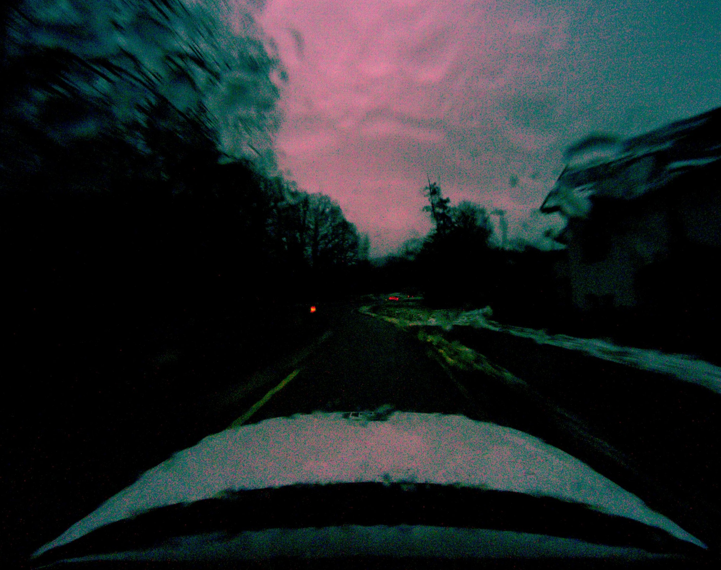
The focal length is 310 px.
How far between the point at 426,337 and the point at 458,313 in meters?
12.7

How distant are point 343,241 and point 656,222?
208ft

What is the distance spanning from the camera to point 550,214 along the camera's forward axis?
16366 millimetres

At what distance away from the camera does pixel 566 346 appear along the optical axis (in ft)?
27.1

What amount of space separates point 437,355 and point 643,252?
36.1ft

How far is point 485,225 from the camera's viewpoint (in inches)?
1441

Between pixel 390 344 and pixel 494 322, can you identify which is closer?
pixel 390 344

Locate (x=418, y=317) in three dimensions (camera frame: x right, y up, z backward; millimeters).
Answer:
(4554, -2419, -23231)

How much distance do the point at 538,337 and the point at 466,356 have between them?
165 inches

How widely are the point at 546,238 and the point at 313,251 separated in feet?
199

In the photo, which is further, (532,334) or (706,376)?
(532,334)

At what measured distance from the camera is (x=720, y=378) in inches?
193

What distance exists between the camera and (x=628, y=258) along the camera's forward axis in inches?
522

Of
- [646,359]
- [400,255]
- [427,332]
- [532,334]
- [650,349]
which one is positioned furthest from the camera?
[400,255]

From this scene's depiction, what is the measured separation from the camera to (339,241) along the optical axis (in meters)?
73.8

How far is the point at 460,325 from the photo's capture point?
15674mm

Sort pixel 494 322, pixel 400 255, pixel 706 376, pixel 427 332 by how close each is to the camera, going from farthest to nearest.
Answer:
1. pixel 400 255
2. pixel 494 322
3. pixel 427 332
4. pixel 706 376

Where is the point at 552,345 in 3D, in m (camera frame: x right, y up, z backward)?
(5.63, -1.75, -8.82)

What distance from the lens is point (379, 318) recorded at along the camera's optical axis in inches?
924

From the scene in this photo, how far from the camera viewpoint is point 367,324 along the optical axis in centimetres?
1756

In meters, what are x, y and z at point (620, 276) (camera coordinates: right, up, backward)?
(11.72, 0.34, -13.67)

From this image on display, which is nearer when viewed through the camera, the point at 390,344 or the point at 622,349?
the point at 622,349

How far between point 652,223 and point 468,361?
11883 mm
